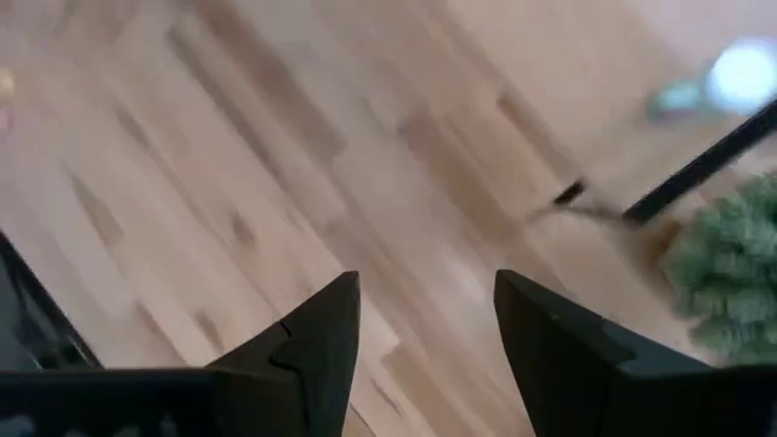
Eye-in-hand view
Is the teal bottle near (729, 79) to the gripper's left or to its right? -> Compared with the jaws, the teal bottle near (729, 79) is off to the right.
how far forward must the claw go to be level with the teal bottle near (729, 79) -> The forward distance from the fingertips along the gripper's axis to the teal bottle near (729, 79) is 27.5 centimetres.
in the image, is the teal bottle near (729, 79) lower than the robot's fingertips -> No.
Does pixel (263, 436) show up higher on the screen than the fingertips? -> No.
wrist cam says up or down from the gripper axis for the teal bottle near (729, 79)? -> Aiming the end effector at the teal bottle near (729, 79) requires, in the camera image, a move up.
